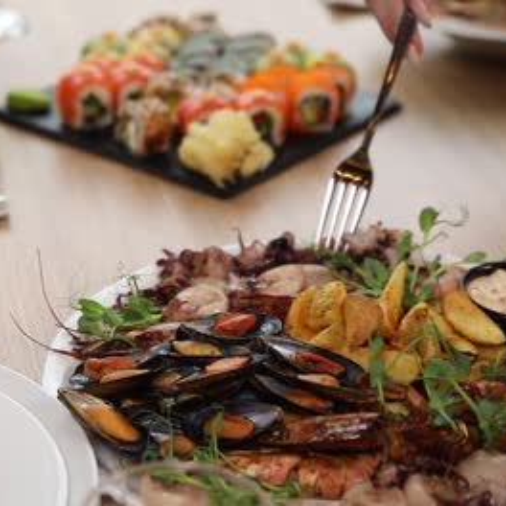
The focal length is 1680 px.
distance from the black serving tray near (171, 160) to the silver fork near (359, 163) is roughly 17 cm
